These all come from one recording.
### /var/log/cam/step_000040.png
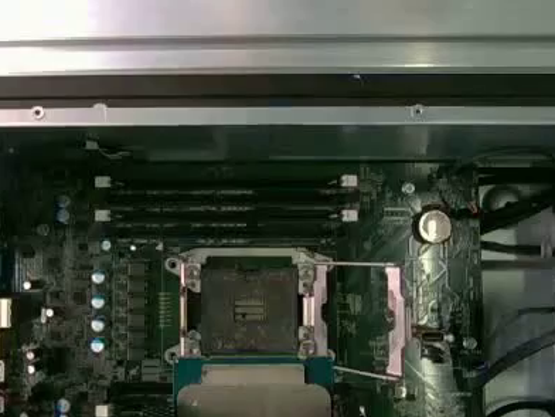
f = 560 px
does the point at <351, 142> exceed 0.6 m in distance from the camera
No.
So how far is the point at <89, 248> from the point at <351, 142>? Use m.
0.171 m.
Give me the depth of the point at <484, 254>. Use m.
0.374 m.
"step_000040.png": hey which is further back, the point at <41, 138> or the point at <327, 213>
The point at <327, 213>.
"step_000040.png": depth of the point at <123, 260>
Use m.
0.340 m.
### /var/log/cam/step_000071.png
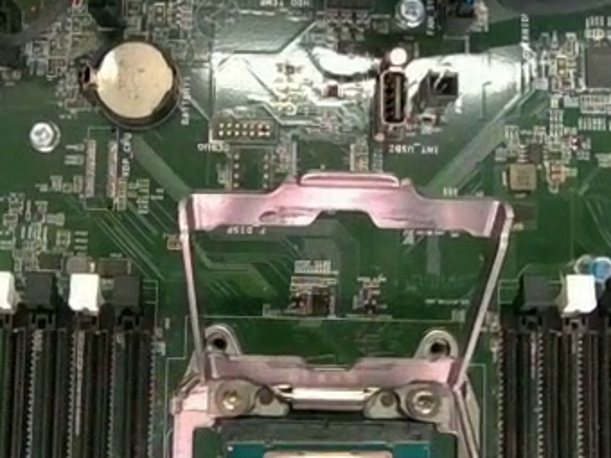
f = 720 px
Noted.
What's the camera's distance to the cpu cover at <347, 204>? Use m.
0.130 m.
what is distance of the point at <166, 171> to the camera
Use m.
0.183 m.
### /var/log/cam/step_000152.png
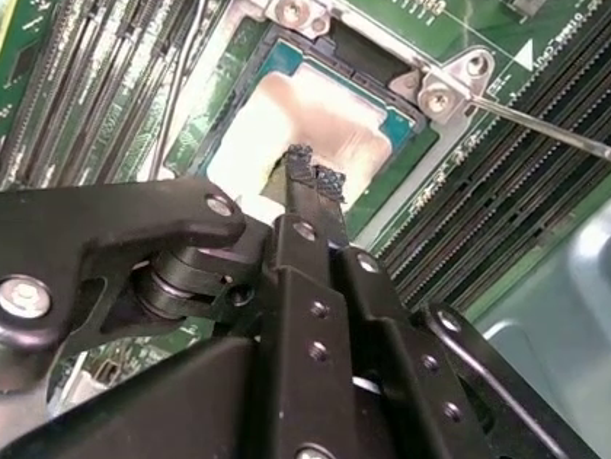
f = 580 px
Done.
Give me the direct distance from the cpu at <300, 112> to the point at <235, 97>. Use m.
0.019 m.
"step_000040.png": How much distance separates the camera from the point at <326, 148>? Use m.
0.316 m.
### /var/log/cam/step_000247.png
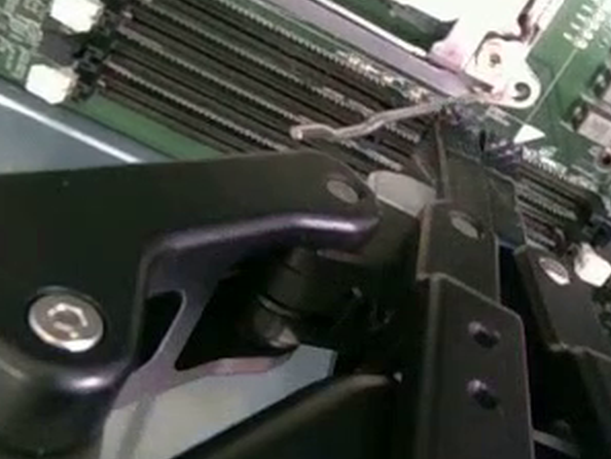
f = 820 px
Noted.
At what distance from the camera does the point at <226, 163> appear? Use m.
0.107 m.
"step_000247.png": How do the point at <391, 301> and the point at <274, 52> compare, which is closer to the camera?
The point at <391, 301>.
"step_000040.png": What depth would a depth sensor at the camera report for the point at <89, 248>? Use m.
0.339 m.
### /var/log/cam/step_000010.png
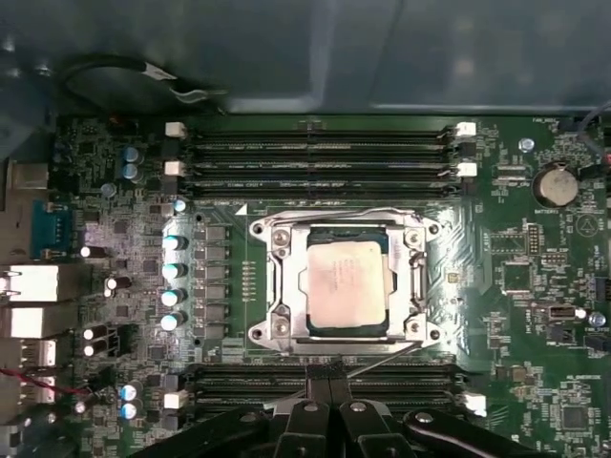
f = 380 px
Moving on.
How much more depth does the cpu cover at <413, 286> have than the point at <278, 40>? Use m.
0.056 m.
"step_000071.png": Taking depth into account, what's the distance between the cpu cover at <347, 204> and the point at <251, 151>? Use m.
0.061 m.
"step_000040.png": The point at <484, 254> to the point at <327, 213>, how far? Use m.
0.108 m.
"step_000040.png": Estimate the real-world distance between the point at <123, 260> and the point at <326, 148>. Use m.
0.140 m.
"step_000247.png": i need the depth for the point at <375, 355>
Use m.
0.105 m.
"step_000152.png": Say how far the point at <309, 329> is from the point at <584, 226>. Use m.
0.137 m.
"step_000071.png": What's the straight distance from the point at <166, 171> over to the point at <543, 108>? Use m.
0.100 m.
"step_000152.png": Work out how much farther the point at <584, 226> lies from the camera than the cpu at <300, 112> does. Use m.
0.031 m.
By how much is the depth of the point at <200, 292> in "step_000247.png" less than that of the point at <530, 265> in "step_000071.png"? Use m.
0.085 m.
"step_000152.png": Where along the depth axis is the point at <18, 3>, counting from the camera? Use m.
0.118 m.
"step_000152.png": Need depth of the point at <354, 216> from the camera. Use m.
0.185 m.
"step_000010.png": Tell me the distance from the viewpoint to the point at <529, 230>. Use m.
0.204 m.
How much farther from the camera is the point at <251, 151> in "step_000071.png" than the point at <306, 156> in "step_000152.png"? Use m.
0.026 m.
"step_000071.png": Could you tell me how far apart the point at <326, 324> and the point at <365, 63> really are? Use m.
0.068 m.
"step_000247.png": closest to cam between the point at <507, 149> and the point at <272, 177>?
The point at <272, 177>.
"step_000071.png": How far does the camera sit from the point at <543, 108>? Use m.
0.188 m.
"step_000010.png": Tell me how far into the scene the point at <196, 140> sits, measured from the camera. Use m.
0.200 m.
